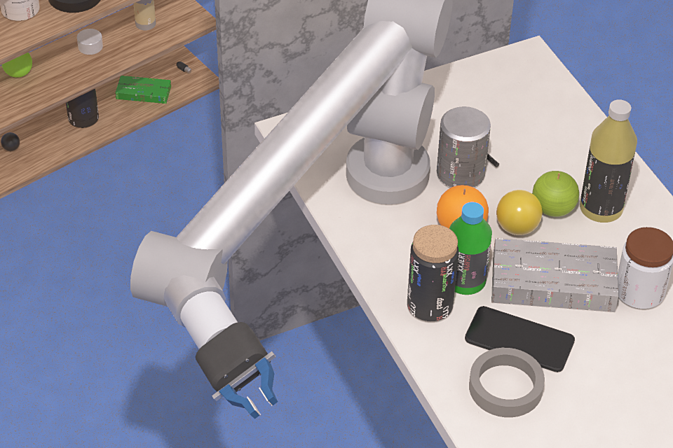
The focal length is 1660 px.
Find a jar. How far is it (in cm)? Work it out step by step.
Position in the image: (645, 267)
Endpoints: (636, 307), (653, 227)
Span in the image = √((653 − 636)² + (307 − 227)²) = 82 px
Physical span ≈ 11.8 cm
Depth = focal length × physical span ÷ span in the image = 1660 × 11.8 ÷ 82 = 238.9 cm
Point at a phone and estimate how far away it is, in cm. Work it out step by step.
Position in the image: (520, 337)
Endpoints: (471, 322), (568, 354)
Span in the image = √((568 − 471)² + (354 − 322)²) = 102 px
Physical span ≈ 14.1 cm
Depth = focal length × physical span ÷ span in the image = 1660 × 14.1 ÷ 102 = 229.5 cm
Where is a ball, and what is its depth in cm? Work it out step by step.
Position in the image: (519, 212)
Endpoints: (496, 212), (542, 212)
Span in the image = 542 − 496 = 46 px
Physical span ≈ 6.6 cm
Depth = focal length × physical span ÷ span in the image = 1660 × 6.6 ÷ 46 = 238.2 cm
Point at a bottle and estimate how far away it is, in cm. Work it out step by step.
Position in the image: (609, 165)
Endpoints: (588, 156), (632, 165)
Span in the image = √((632 − 588)² + (165 − 156)²) = 45 px
Physical span ≈ 6.4 cm
Depth = focal length × physical span ÷ span in the image = 1660 × 6.4 ÷ 45 = 236.1 cm
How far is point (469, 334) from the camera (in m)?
2.303
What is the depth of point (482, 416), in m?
2.219
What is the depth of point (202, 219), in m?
2.262
